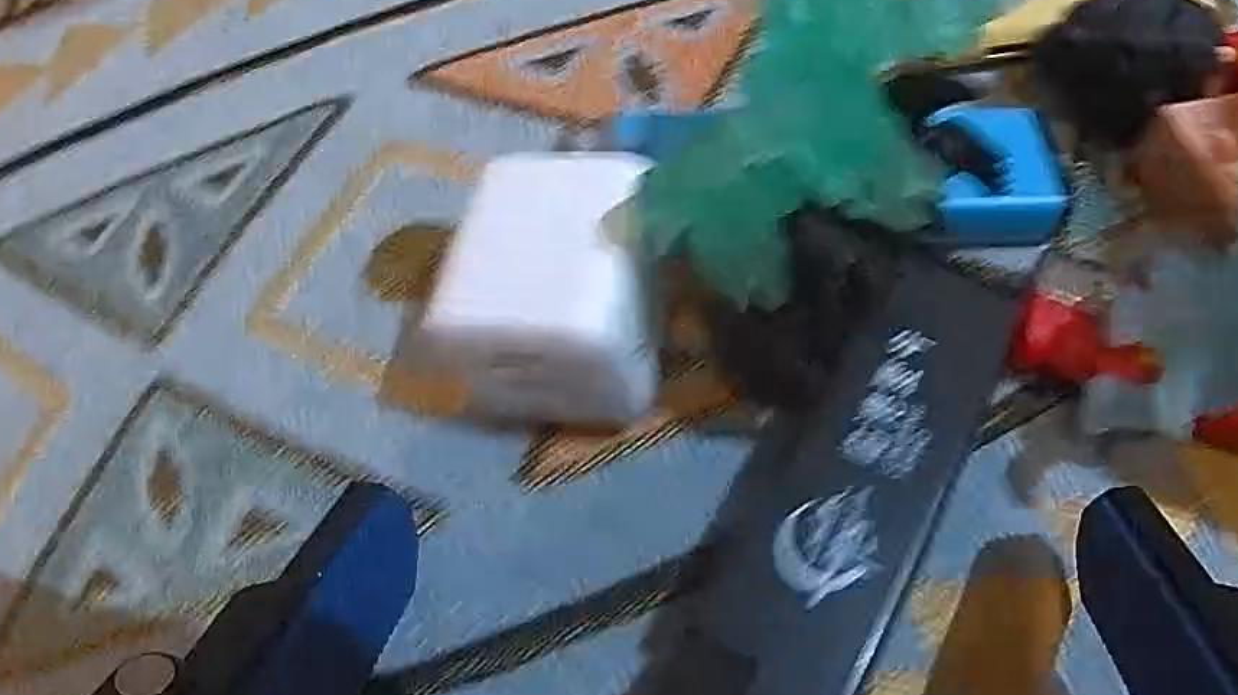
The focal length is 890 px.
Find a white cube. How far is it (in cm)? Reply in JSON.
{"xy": [537, 304], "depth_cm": 10.7}
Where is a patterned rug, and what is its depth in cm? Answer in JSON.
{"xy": [41, 284], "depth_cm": 13.0}
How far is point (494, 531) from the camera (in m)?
0.117
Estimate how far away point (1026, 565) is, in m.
0.120
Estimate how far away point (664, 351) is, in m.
0.135
